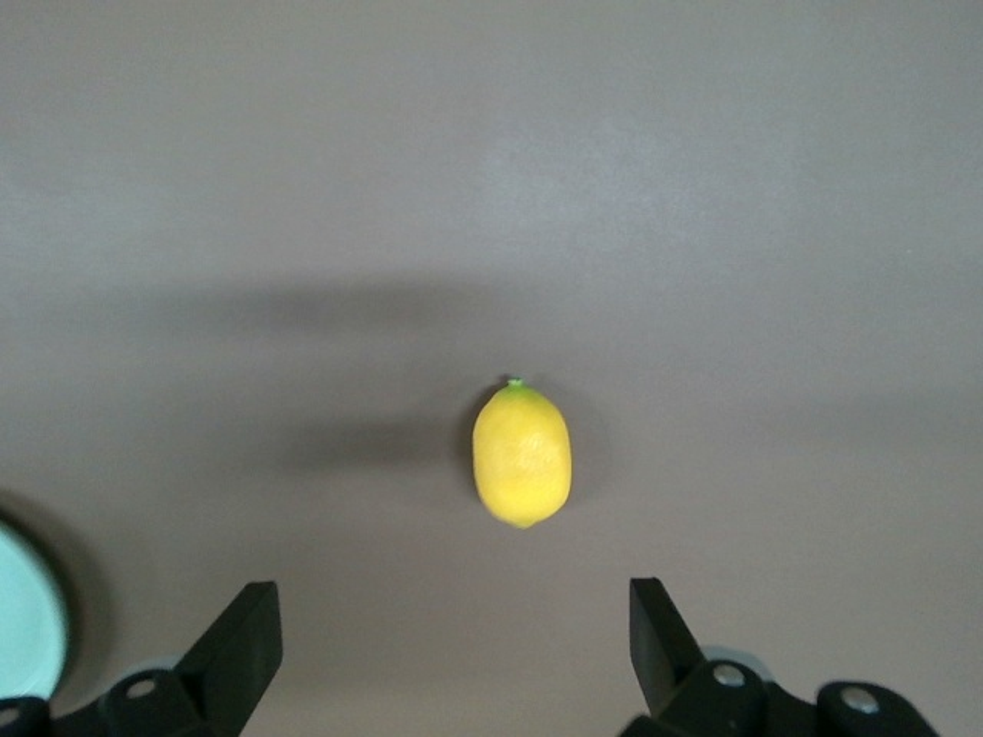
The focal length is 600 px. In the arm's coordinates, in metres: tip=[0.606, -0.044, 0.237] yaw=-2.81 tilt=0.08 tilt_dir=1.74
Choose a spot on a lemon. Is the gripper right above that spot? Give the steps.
Lemon: pixel (519, 441)
Where the gripper would land: (479, 393)
Offset right in the image ≈ 0.025 m
Offset up in the image ≈ -0.018 m
Image right, in the arm's axes = (cos(yaw), sin(yaw)) = (cos(-2.81), sin(-2.81)) = (-0.946, -0.326)
Image up, in the arm's axes = (-sin(yaw), cos(yaw)) = (0.326, -0.946)
Move = offset right · image right + offset up · image up = 0.025 · (-0.946, -0.326) + (-0.018) · (0.326, -0.946) = (-0.030, 0.009) m
Goal = tip + move = (0.606, -0.044) + (-0.030, 0.009) = (0.576, -0.035) m
Length of the move = √((-0.030)² + 0.009²) = 0.031 m
Lined up (within 0.02 m)? 0.031 ≥ 0.02, so no
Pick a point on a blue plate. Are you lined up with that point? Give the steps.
Blue plate: pixel (33, 599)
Where the gripper would land: (479, 393)
Offset right in the image ≈ -0.312 m
Offset up in the image ≈ -0.142 m
Image right, in the arm's axes = (cos(yaw), sin(yaw)) = (cos(-2.81), sin(-2.81)) = (-0.946, -0.326)
Image up, in the arm's axes = (-sin(yaw), cos(yaw)) = (0.326, -0.946)
Move = offset right · image right + offset up · image up = -0.312 · (-0.946, -0.326) + (-0.142) · (0.326, -0.946) = (0.249, 0.236) m
Goal = tip + move = (0.606, -0.044) + (0.249, 0.236) = (0.855, 0.192) m
Length of the move = √(0.249² + 0.236²) = 0.343 m
Lined up (within 0.02 m)? 0.343 ≥ 0.02, so no
